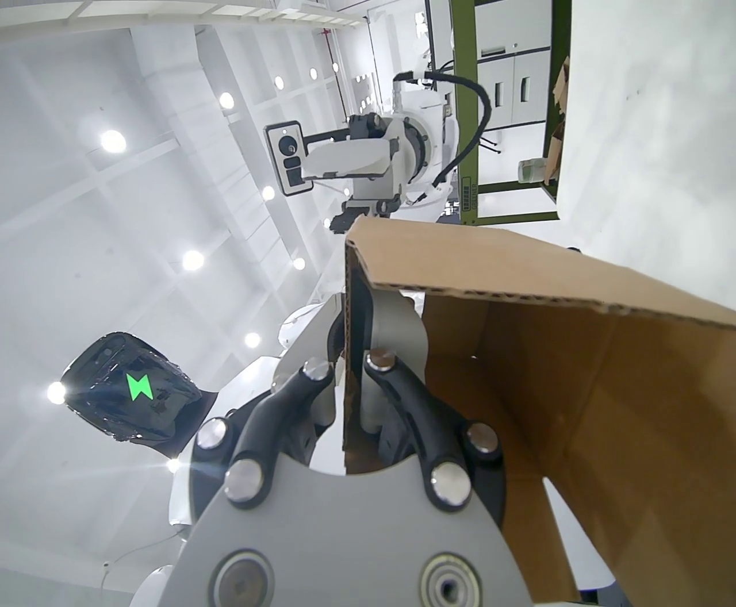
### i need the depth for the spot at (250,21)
I'd say 375.0 cm.

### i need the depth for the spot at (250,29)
I'd say 394.0 cm.

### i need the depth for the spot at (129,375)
I'd say 45.4 cm.

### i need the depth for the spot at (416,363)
I'd say 9.6 cm.

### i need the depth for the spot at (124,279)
I'd say 287.6 cm.

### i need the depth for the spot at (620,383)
I'd say 12.2 cm.

